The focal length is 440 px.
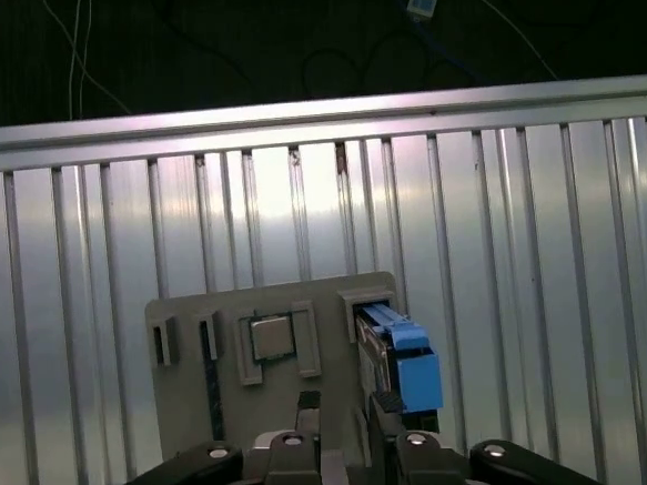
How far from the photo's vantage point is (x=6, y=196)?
1.194 ft

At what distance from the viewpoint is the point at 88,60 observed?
1179 mm

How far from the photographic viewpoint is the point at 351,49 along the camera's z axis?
3.982 feet

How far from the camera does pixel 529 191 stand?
1.277 ft

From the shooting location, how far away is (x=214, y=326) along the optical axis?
346mm

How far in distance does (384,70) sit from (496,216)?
950 millimetres

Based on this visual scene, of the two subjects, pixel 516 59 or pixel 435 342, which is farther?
pixel 516 59

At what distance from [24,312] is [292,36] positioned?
1.064m

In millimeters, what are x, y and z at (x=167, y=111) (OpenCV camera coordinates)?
(-425, -355, 1185)

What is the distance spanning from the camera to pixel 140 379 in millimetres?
365

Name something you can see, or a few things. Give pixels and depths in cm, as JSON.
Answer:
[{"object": "grey plastic fixture plate", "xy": [183, 414], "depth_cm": 35.8}, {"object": "ribbed aluminium table", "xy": [522, 248], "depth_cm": 38.5}, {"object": "disk", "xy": [396, 361], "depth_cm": 21.5}]

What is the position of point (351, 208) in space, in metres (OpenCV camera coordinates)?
(0.024, -0.030, 0.381)

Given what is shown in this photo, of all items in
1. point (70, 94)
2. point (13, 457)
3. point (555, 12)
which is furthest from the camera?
point (555, 12)

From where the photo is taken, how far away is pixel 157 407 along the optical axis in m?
0.358

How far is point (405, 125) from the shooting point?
1.251 feet

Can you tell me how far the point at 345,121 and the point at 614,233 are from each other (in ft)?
0.848

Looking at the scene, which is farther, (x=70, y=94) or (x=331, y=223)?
(x=70, y=94)

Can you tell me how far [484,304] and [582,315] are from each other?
9.2 centimetres
